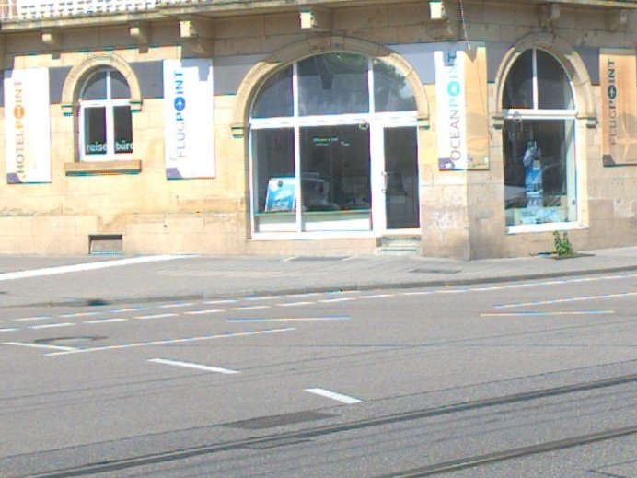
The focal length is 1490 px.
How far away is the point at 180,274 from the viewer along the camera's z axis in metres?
26.2

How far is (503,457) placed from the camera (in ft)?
26.2

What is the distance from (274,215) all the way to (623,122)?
7163 mm

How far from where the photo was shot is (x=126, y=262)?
94.3 feet

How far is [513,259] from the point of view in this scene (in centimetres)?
2699

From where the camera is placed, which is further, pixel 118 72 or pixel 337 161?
pixel 337 161

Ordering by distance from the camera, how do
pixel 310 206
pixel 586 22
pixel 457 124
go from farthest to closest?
pixel 310 206, pixel 586 22, pixel 457 124

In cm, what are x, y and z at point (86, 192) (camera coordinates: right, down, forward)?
(-464, -92, 3060)

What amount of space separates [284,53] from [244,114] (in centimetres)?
142

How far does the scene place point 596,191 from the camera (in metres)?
28.8

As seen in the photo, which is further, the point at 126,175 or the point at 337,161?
the point at 337,161

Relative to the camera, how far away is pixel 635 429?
854 centimetres

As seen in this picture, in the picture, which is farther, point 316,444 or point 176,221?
point 176,221

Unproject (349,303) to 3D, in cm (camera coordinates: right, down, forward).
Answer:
(42, 82, 2000)

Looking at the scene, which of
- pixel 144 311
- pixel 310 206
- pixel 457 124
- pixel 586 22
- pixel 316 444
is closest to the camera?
pixel 316 444

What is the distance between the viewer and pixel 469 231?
2682cm

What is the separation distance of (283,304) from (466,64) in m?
8.02

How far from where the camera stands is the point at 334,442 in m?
8.55

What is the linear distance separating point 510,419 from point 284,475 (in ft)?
6.10

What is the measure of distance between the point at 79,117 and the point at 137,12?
8.72ft

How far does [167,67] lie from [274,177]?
19.4ft

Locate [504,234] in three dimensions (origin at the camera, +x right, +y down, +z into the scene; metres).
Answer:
(3.42, -0.06, 27.24)

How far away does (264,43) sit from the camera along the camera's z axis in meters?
28.5
